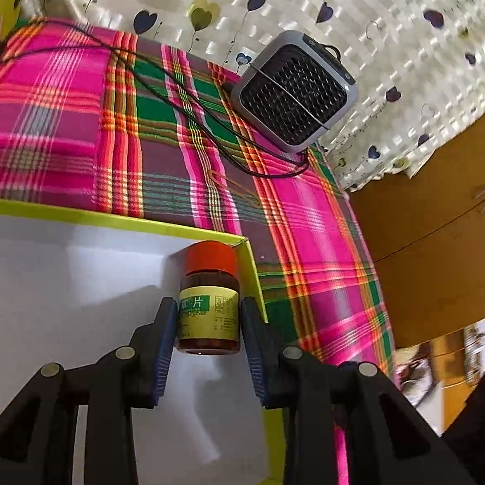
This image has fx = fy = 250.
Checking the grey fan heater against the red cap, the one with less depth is the red cap.
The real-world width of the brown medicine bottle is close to 29mm.
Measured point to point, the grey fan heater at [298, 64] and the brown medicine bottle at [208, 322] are 263mm apart.
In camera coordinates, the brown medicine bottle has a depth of 109mm.
